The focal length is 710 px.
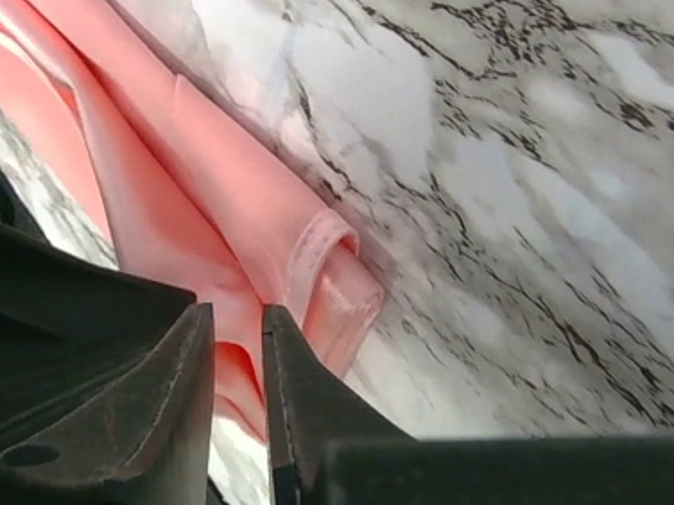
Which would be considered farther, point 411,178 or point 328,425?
point 411,178

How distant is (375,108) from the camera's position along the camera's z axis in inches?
5.72

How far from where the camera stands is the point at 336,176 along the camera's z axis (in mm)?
165

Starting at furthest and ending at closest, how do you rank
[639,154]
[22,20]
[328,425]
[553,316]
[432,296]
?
[22,20], [432,296], [553,316], [639,154], [328,425]

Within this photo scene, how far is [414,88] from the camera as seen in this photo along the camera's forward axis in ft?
0.444

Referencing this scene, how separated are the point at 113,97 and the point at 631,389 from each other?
0.158 metres

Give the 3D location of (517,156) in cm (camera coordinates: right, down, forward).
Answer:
(3.1, -1.7, 12.5)

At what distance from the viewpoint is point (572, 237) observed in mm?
124

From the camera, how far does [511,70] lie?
4.64 inches

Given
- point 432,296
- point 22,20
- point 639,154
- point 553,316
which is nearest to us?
point 639,154

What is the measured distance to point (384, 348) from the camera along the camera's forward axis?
0.182 m

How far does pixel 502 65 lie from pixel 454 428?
92mm

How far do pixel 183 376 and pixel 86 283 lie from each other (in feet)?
0.279

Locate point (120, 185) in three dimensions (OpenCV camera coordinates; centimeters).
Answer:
(-6.2, -1.9, 19.7)

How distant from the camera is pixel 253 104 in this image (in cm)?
17.8

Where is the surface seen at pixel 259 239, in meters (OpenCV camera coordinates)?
(-0.020, -0.003, 0.179)

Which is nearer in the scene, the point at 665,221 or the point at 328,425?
the point at 328,425

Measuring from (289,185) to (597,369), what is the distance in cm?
8.0

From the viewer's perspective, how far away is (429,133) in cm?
13.8

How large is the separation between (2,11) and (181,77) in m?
0.080

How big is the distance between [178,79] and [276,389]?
0.120 m

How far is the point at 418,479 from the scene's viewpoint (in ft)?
0.111
